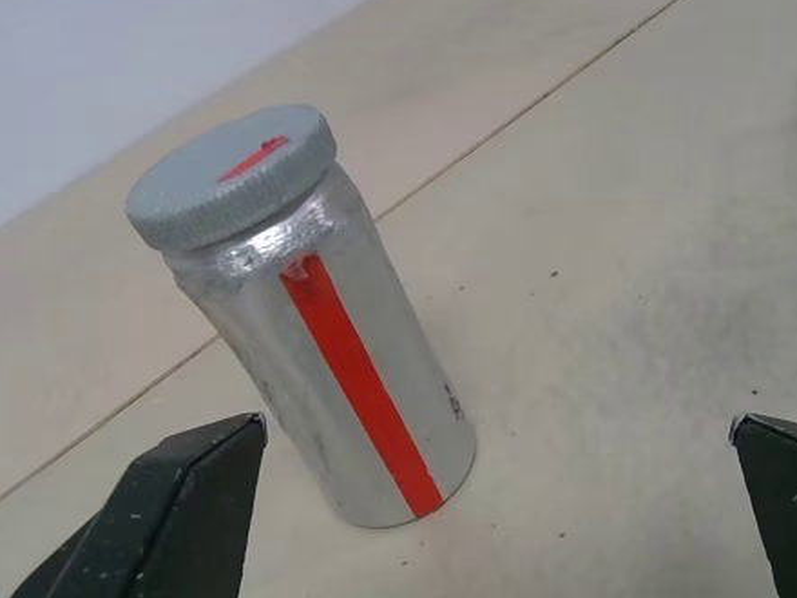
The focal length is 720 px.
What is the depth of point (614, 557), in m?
0.167
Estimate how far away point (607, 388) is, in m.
0.209
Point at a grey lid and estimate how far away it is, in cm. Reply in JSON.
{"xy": [249, 167], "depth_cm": 13.7}
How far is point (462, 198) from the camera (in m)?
0.327
